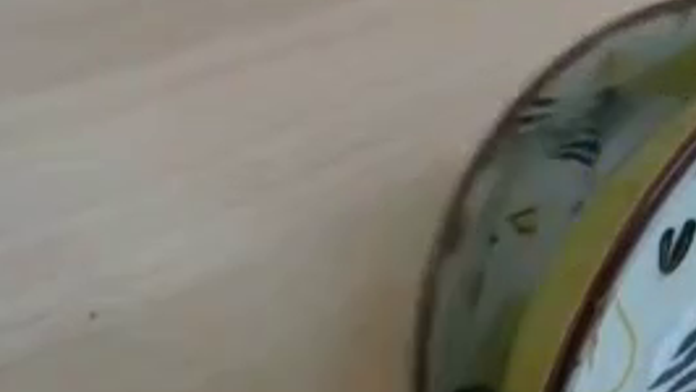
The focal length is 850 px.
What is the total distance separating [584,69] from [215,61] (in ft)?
0.261

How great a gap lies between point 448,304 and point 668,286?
0.056m

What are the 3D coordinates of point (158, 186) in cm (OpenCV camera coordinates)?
(-3.4, -0.1, 15.8)

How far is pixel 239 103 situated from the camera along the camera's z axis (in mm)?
164

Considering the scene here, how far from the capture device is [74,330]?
5.91 inches

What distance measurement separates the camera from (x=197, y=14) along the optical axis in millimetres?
165

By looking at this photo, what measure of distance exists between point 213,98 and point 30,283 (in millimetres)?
46

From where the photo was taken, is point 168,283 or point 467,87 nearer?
point 168,283

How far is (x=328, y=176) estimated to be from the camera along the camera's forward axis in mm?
167

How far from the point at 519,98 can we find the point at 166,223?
0.078 m

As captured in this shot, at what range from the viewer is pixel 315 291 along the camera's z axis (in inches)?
6.40

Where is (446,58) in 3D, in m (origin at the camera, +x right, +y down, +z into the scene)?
(0.021, -0.028, 0.178)

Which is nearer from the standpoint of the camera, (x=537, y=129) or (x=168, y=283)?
(x=168, y=283)

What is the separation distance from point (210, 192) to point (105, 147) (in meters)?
0.019

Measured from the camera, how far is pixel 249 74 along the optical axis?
166 mm

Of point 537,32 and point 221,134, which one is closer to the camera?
point 221,134

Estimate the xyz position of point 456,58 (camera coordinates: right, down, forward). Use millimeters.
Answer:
(23, -28, 178)

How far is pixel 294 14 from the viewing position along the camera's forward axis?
0.170 m

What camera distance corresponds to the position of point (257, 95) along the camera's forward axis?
0.543 ft

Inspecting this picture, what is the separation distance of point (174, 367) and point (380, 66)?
7.1 cm

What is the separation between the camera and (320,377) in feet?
0.525
